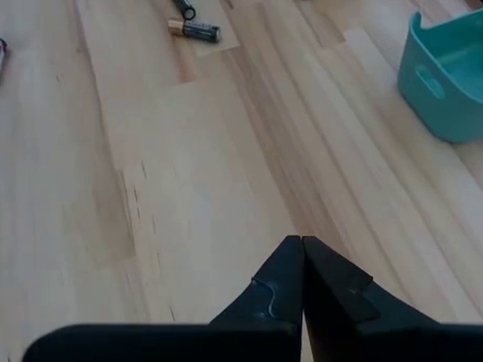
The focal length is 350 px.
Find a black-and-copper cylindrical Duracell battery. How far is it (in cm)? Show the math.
Position in the image: (203, 32)
Edge pixels: (168, 24), (220, 35)
Apparent size = √((220 - 168)² + (35 - 24)²) = 53 px
True size ≈ 5.2 cm
Distance = focal length · true size / apparent size = 350 · 5.2 / 53 = 34.3 cm
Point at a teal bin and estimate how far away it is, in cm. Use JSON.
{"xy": [455, 93], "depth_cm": 23.2}
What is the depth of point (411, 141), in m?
0.277
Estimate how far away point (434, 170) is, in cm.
26.6
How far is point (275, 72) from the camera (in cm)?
30.8
